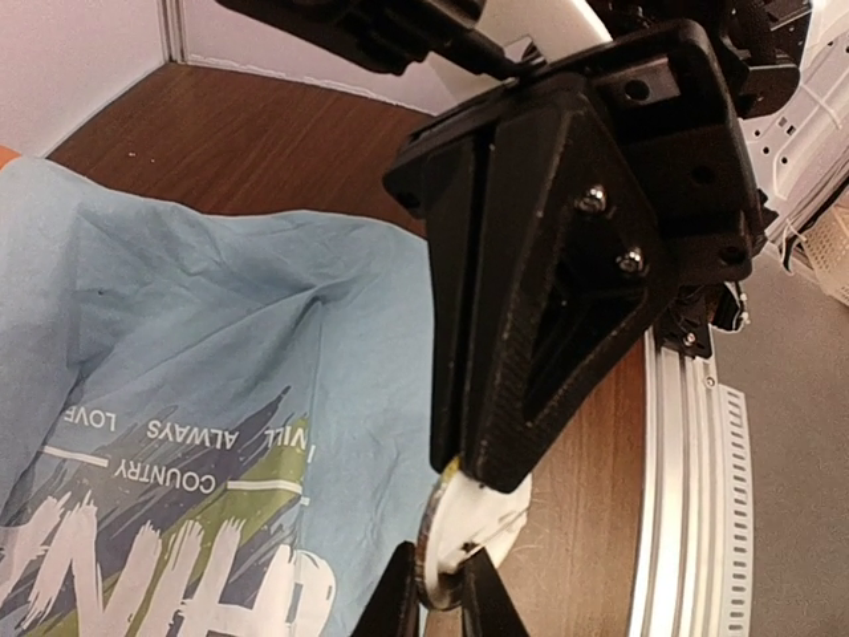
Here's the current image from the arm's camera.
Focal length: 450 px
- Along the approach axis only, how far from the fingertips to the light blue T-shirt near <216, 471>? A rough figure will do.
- 13 centimeters
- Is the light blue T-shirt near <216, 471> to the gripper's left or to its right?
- left
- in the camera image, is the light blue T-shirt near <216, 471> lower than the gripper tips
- no
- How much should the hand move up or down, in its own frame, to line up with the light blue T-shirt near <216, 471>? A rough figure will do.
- down: 10 centimeters
